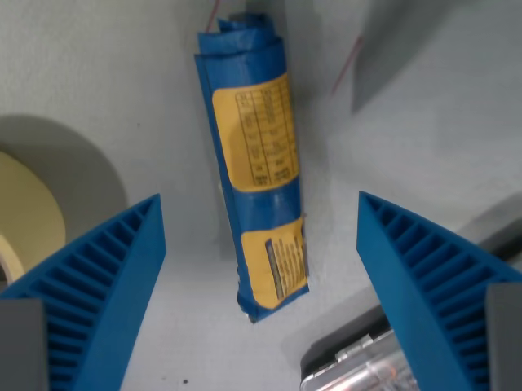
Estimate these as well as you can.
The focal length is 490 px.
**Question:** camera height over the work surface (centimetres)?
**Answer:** It's 23.6 cm up.

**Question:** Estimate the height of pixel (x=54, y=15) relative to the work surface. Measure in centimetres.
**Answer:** Its height is 0.0 cm.

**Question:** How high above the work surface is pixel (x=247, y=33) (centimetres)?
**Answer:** Its height is 2.8 cm.

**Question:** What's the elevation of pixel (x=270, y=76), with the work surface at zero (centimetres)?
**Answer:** It's 2.9 cm up.

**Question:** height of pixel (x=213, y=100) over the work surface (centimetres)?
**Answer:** It's 2.3 cm up.

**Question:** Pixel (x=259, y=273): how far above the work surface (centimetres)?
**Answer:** It's 2.9 cm up.

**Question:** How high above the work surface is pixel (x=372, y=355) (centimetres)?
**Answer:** It's 1.6 cm up.

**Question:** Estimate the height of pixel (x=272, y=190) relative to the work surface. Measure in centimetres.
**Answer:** Its height is 2.9 cm.

